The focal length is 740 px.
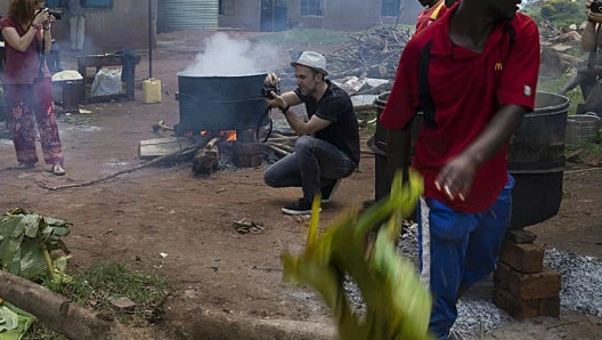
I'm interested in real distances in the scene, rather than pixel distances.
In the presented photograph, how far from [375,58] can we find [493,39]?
1506 cm

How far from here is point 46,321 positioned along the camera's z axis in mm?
3756

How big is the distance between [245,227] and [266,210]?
0.65 m

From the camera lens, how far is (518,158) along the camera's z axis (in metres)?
4.43

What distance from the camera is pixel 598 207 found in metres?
6.68

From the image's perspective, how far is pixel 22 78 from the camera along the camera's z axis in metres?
7.37

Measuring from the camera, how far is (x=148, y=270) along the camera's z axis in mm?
5090

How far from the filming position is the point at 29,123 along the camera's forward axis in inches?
306

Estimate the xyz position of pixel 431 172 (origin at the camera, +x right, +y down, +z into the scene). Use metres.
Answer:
(0.55, 0.01, 3.19)

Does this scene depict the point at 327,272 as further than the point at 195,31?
No

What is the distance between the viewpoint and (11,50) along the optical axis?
7.25m

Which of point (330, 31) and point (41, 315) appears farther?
point (330, 31)

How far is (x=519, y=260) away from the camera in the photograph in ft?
14.3

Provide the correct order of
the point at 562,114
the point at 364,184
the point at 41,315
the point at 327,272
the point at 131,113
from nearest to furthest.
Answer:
the point at 327,272 < the point at 41,315 < the point at 562,114 < the point at 364,184 < the point at 131,113

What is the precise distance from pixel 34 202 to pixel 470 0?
4996 mm

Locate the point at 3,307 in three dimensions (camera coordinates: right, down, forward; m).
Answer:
(-1.77, 0.82, 4.24)

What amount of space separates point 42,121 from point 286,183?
2.85m

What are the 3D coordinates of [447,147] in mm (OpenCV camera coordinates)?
(596, -92, 3106)

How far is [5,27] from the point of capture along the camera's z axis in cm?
714

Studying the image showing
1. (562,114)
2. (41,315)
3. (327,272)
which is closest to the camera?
(327,272)

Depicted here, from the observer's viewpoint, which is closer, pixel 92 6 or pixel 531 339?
pixel 531 339

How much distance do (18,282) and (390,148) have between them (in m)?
2.18

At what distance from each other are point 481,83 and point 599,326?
6.93ft
